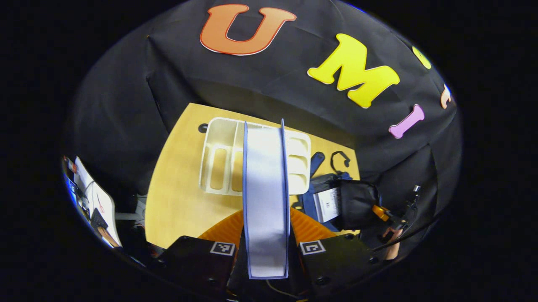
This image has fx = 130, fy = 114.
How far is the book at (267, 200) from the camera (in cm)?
11.1
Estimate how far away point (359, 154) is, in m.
0.77
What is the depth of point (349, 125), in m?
0.59
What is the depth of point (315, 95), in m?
0.47
